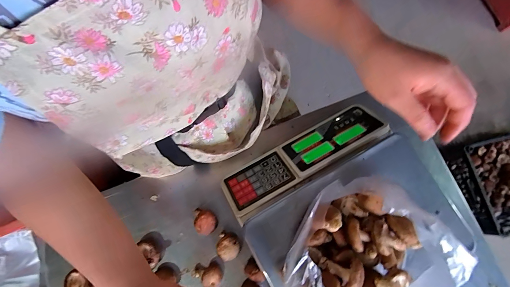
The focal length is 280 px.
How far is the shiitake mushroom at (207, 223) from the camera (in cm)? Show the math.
Edges: (205, 209), (205, 235)
True size: about 5.0 cm
Size in the image = 235 - 209 = 26 px
Distance = focal length * true size / size in the image = 280 * 5.0 / 26 = 53.8 cm
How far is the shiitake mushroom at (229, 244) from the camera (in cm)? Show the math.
Edges: (226, 231), (226, 261)
True size: about 5.7 cm
Size in the image = 261 - 231 = 30 px
Distance = focal length * true size / size in the image = 280 * 5.7 / 30 = 53.2 cm
